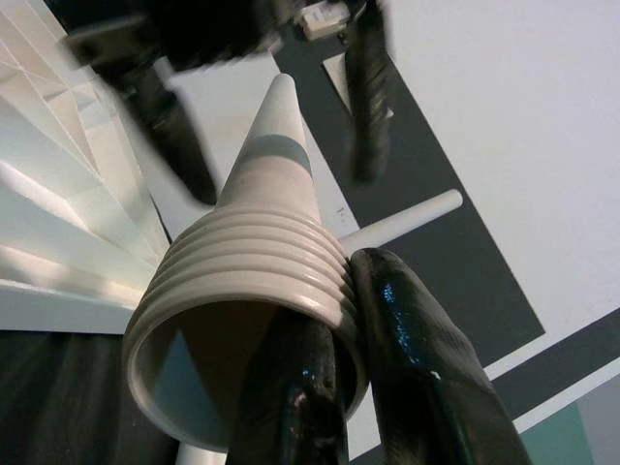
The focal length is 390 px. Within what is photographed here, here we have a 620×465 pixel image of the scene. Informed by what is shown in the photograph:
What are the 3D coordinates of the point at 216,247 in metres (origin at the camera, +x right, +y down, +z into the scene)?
(-0.018, 0.004, 0.074)

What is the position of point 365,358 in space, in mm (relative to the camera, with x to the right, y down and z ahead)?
(10, 24, 71)

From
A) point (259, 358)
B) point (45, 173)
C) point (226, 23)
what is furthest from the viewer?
point (45, 173)

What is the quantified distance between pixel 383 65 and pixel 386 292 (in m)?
0.10

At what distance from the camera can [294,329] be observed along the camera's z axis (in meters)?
0.06

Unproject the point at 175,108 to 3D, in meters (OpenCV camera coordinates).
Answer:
(-0.054, -0.047, 0.154)

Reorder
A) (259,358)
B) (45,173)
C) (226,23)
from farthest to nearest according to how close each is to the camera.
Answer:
(45,173) > (226,23) > (259,358)

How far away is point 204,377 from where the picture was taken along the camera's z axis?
89 mm

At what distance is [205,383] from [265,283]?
0.04 metres

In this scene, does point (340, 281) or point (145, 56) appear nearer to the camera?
point (340, 281)

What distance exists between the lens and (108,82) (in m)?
0.13

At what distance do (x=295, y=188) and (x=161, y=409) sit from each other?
0.236ft

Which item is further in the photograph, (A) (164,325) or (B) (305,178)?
(B) (305,178)

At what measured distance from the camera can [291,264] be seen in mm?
70

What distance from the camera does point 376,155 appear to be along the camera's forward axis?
0.14m

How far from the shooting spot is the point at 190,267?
0.232ft

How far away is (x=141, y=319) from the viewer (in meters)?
0.07

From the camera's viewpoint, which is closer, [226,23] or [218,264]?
[218,264]

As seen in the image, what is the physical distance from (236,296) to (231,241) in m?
0.01

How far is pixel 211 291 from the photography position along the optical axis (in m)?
0.07

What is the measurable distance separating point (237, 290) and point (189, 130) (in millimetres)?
113

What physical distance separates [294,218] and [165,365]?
41mm

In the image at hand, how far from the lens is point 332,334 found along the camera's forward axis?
0.222ft
